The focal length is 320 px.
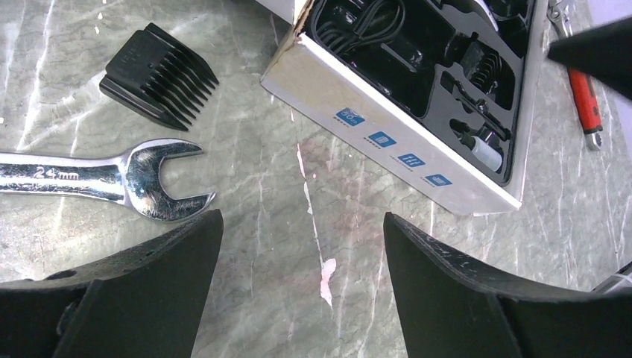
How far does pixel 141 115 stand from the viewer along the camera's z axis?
18.3 cm

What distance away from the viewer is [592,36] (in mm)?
173

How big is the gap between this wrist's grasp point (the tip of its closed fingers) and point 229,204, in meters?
0.068

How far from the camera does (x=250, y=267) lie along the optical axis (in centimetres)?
19.9

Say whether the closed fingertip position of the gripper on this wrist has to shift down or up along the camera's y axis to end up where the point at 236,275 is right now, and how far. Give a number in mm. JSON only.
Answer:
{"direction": "down", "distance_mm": 40}

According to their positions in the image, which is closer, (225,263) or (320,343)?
(225,263)

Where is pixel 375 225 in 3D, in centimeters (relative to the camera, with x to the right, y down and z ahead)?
(4.7, 3.5, 25.1)

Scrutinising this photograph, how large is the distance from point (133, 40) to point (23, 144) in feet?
0.250

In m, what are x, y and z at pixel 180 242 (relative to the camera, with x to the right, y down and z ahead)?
(-0.043, 0.020, 0.103)

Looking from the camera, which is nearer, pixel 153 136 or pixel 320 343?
pixel 153 136

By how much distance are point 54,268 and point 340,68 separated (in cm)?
17.7

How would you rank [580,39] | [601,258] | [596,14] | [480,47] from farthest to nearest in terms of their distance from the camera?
[596,14], [601,258], [480,47], [580,39]

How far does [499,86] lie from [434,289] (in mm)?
253

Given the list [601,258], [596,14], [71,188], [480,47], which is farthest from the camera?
[596,14]

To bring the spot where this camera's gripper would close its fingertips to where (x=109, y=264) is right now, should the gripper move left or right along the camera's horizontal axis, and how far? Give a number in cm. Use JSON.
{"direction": "left", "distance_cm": 4.8}

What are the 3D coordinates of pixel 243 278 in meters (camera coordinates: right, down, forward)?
(-0.044, 0.059, 0.196)

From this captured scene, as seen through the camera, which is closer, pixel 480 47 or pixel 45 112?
pixel 45 112

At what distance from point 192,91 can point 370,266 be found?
6.79 inches

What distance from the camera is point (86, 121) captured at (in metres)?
0.169

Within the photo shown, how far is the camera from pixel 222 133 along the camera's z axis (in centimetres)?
20.4

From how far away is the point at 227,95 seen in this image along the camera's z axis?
210 millimetres

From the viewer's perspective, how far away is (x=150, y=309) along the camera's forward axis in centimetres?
8.5

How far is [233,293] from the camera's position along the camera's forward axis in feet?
0.629

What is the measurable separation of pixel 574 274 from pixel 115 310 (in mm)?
480

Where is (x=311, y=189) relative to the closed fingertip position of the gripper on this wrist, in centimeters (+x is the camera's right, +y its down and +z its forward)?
(0.4, -1.2, 7.9)

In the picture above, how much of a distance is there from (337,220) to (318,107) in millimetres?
82

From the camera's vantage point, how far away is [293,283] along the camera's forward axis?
0.211 m
